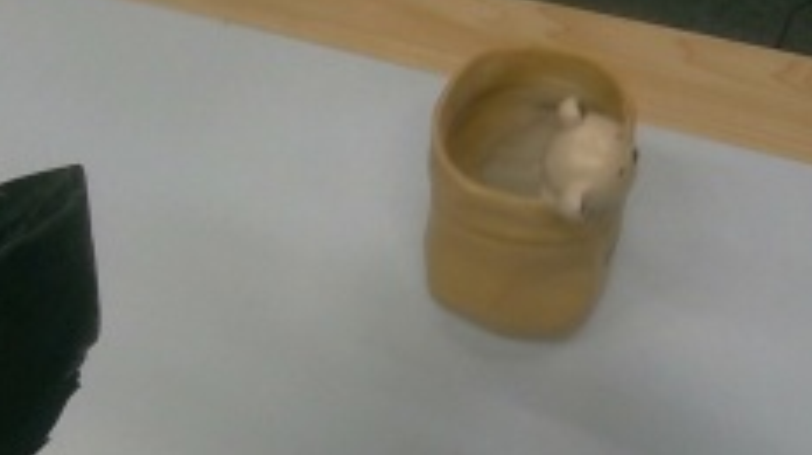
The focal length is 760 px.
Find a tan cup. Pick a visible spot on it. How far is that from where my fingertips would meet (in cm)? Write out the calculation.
Where the fingertips would meet: pixel (447, 198), depth: about 11.2 cm
Tan cup: pixel (516, 260), depth: about 25.4 cm
Forward = object depth - fingertip depth = 25.4 - 11.2 = 14.2 cm
Right of the fingertips: about 3.4 cm
Down from the fingertips: about 2.9 cm
Distance = sqrt(forward^2 + right^2 + down^2) = sqrt(14.2^2 + 3.4^2 + 2.9^2) = 14.9 cm
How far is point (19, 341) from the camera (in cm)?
7.0
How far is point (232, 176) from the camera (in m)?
0.352
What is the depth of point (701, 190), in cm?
33.4
